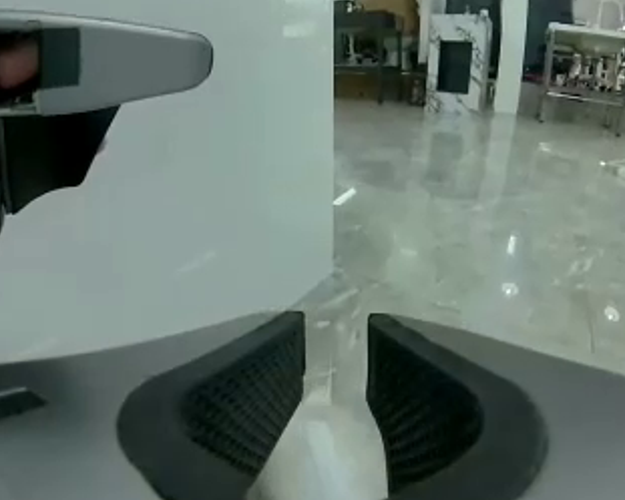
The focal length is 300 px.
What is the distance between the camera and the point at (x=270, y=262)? The depth is 43.8 centimetres.
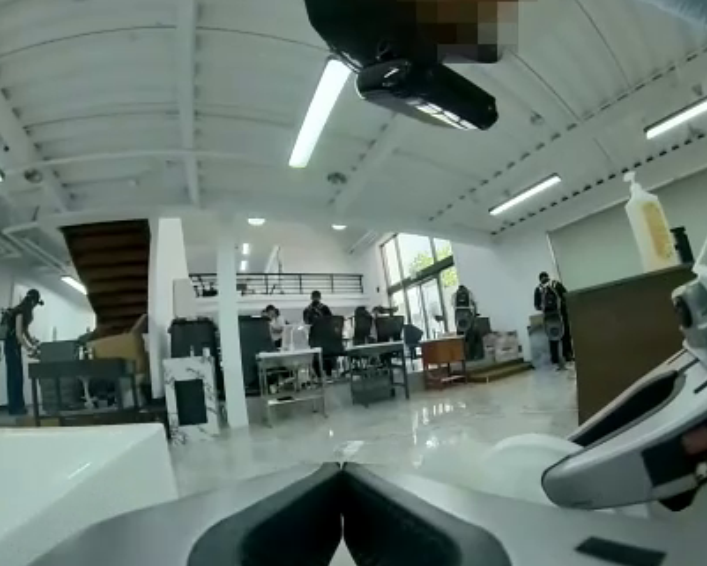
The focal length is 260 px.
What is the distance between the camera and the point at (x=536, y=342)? The depth is 421.0 centimetres.
